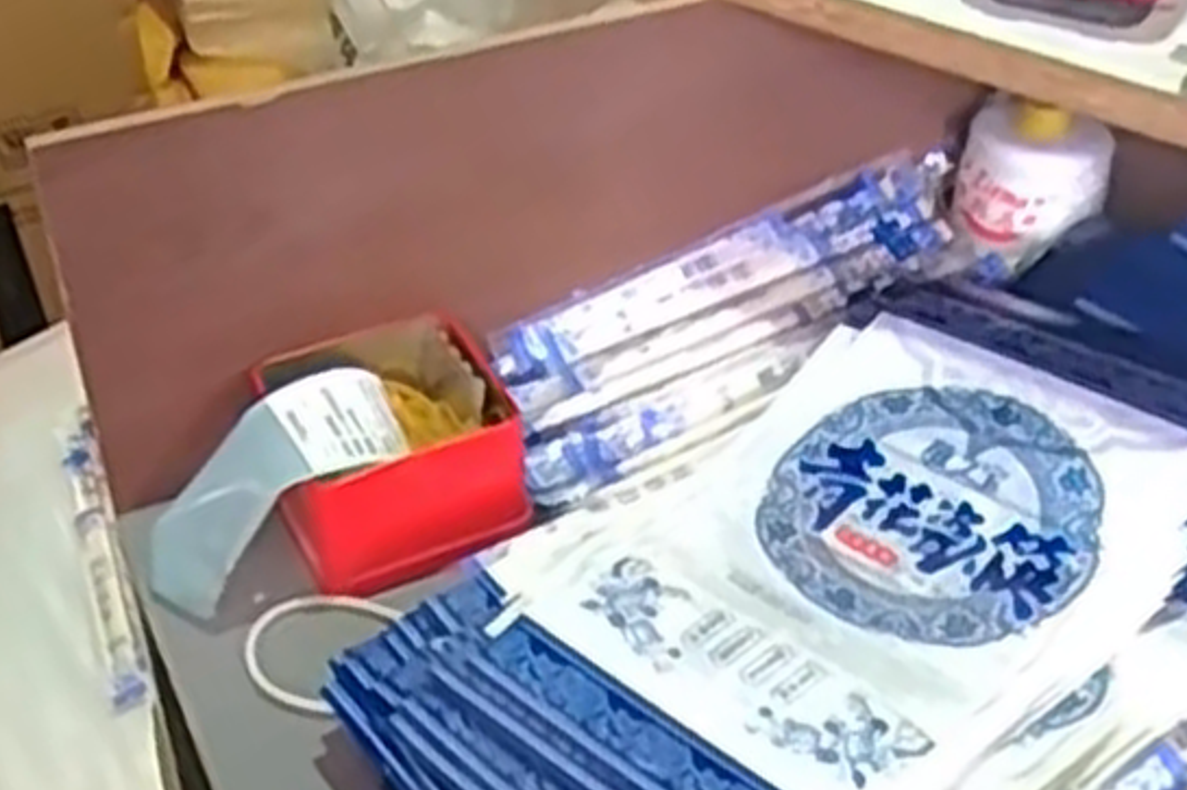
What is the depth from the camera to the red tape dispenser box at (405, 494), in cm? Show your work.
Edges: (362, 330), (434, 573)
Physical size parallel to the image plane ≈ 10.9 cm
Apparent size = sqrt((434 - 362)^2 + (573 - 330)^2) = 253 px
Focal length ≈ 1540 px
Distance = focal length * physical size / apparent size = 1540 * 10.9 / 253 = 66.3 cm
